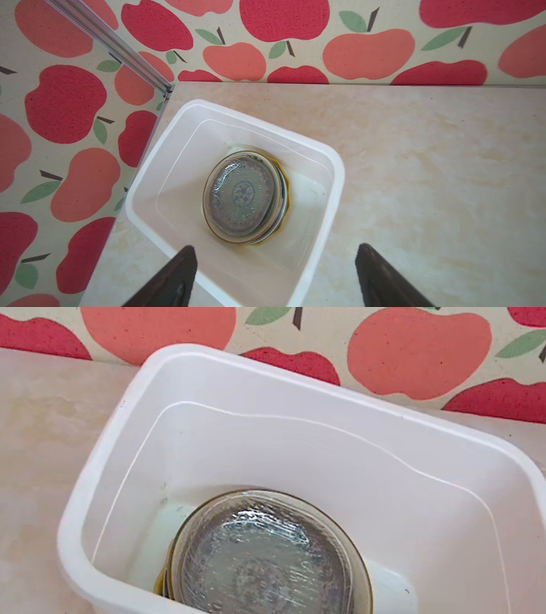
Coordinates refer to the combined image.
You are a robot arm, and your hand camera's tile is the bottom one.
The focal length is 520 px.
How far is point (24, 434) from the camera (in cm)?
58.5
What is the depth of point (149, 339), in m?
0.663
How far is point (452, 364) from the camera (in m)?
0.702
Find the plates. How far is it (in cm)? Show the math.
Position in the image: (264, 574)
Opposite edges: (179, 530), (372, 596)
Size in pixels = √((372 - 179)² + (596 - 530)²) = 204 px
Physical size ≈ 17.6 cm
Distance from the camera = focal length · physical size / size in pixels = 520 · 17.6 / 204 = 44.9 cm
